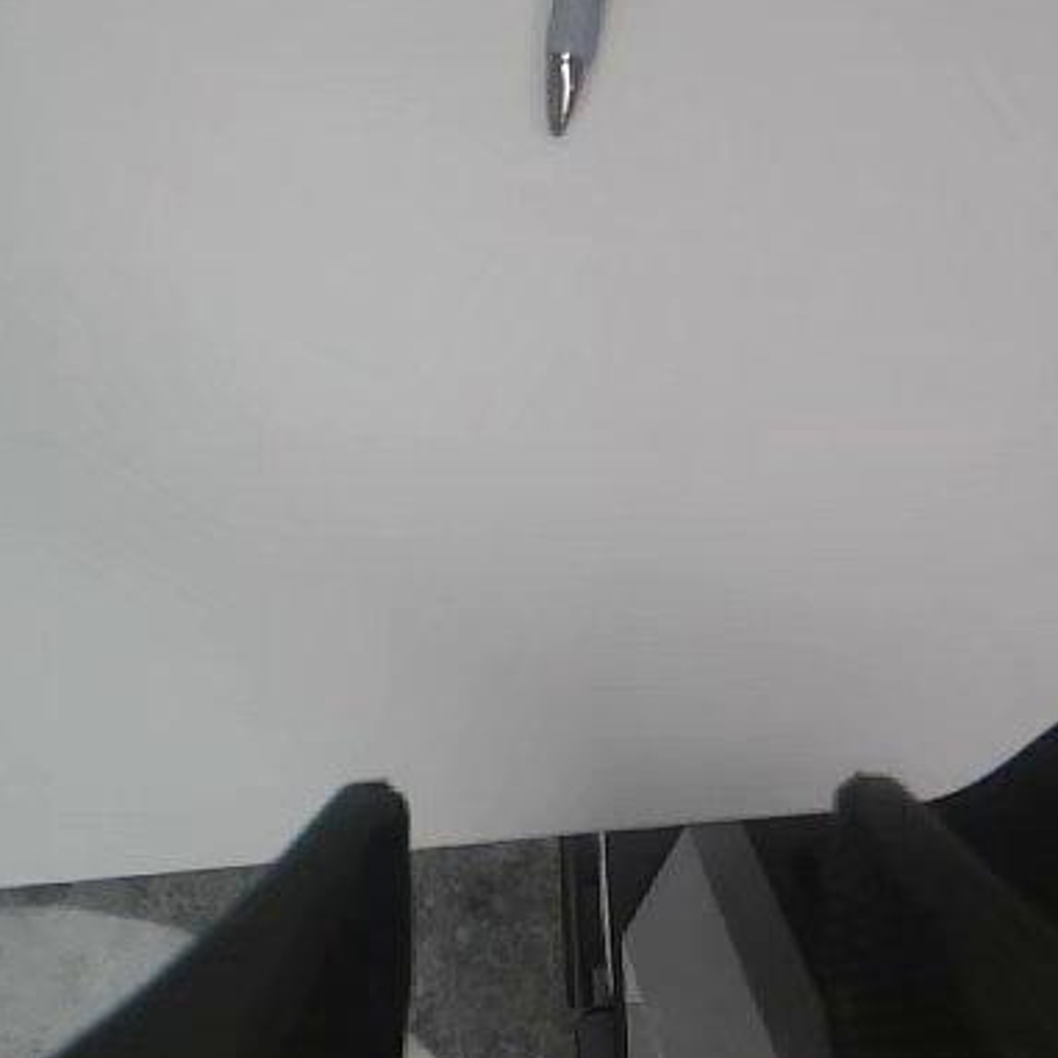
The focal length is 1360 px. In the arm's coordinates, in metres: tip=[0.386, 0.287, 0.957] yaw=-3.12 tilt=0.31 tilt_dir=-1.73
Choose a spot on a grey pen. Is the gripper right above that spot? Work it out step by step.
Grey pen: at (576, 51)
Going straight down, the gripper lands at: (560, 608)
Offset right in the image ≈ 0.003 m
Offset up in the image ≈ 0.123 m
Image right, in the arm's axes = (cos(yaw), sin(yaw)) = (cos(-3.12), sin(-3.12)) = (-1.000, -0.022)
Image up, in the arm's axes = (-sin(yaw), cos(yaw)) = (0.022, -1.000)
Move = offset right * image right + offset up * image up = 0.003 * (-1.000, -0.022) + 0.123 * (0.022, -1.000) = (0.000, -0.123) m
Goal = tip + move = (0.386, 0.287) + (0.000, -0.123) = (0.386, 0.164) m
Length of the move = sqrt(0.000^2 + (-0.123)^2) = 0.123 m
Lined up (within 0.02 m)? 0.123 >= 0.02, so no
